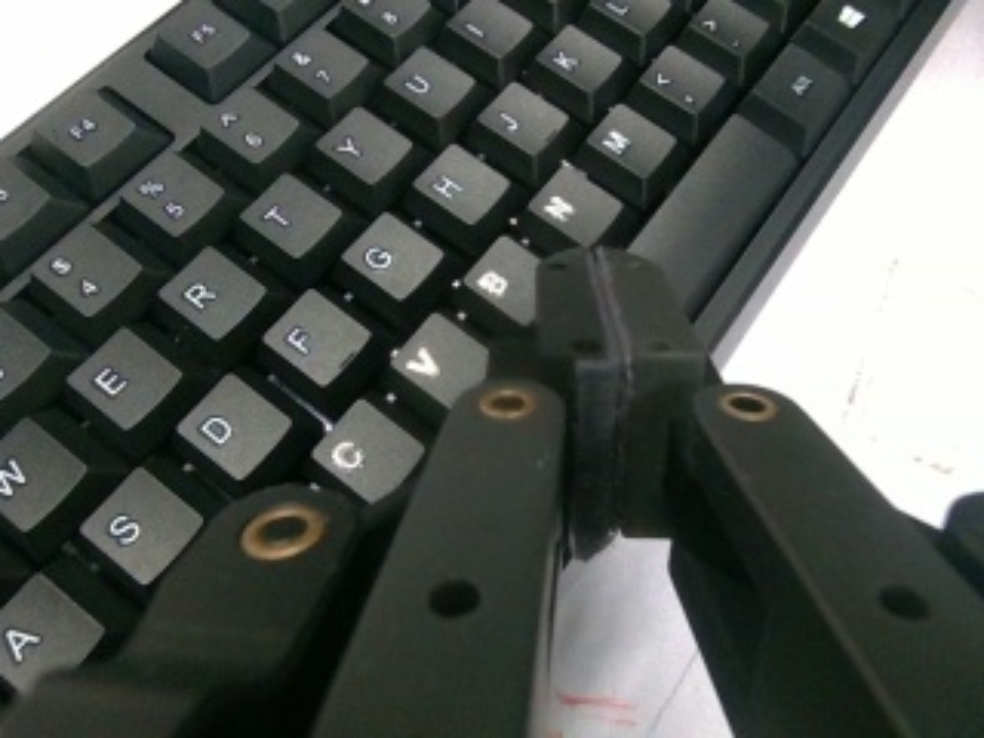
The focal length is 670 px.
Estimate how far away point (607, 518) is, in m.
0.082
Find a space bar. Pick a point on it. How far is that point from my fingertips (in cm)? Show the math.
Where the fingertips would meet: pixel (574, 339), depth ≈ 10.8 cm
Space bar: pixel (696, 235), depth ≈ 12.3 cm
Ahead = object depth − fingertip depth = 12.3 − 10.8 = 1.5 cm
Right of the fingertips ≈ 2.3 cm
Down from the fingertips ≈ -2.0 cm
Distance = √(ahead² + right² + down²) = √(1.5² + 2.3² + (-2.0)²) = 3.4 cm
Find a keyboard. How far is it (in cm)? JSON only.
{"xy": [216, 275], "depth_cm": 11.2}
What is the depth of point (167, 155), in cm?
11.8
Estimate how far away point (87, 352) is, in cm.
11.0
